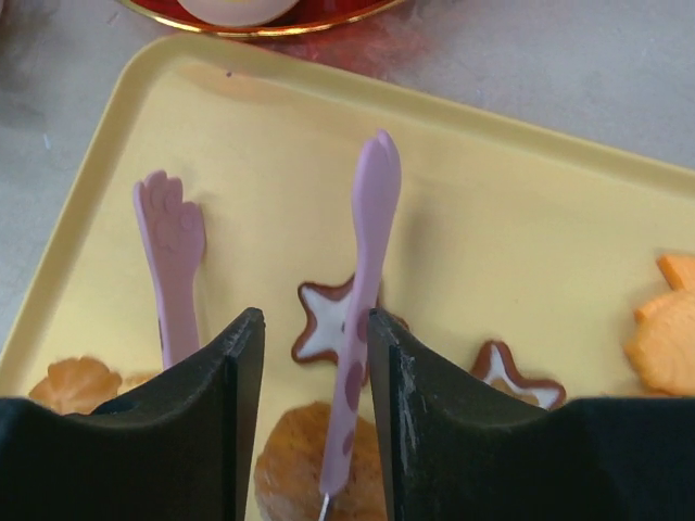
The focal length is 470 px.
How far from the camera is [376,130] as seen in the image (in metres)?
0.218

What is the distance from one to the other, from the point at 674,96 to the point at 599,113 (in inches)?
1.28

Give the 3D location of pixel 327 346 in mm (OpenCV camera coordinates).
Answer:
(-9, 36, 196)

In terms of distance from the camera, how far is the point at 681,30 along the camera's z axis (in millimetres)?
220

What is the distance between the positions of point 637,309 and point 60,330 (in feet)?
0.824

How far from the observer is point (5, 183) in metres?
0.230

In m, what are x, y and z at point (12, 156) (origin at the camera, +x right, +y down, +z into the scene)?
(-0.172, -0.053, 0.232)

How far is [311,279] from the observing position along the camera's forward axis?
20.9 centimetres

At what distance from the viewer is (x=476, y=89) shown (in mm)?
221

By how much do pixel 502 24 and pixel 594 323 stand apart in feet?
0.468

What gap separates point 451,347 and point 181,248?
0.122 m

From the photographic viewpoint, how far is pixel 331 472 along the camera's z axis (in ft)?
0.561

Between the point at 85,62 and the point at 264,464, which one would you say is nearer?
the point at 264,464

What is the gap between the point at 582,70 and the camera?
22.0 centimetres

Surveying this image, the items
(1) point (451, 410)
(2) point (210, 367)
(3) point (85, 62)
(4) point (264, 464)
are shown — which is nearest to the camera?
(1) point (451, 410)

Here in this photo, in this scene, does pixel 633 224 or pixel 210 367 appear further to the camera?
pixel 633 224

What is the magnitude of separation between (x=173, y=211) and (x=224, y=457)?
0.440 ft

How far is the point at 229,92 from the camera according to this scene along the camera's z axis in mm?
226

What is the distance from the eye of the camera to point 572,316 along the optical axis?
199mm

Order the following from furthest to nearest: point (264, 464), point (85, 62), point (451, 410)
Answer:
point (85, 62) → point (264, 464) → point (451, 410)

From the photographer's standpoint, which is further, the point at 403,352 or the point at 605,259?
the point at 605,259

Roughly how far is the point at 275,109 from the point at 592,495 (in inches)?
8.43

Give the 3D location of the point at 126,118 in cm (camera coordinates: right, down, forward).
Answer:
(-10.8, -6.9, 22.5)
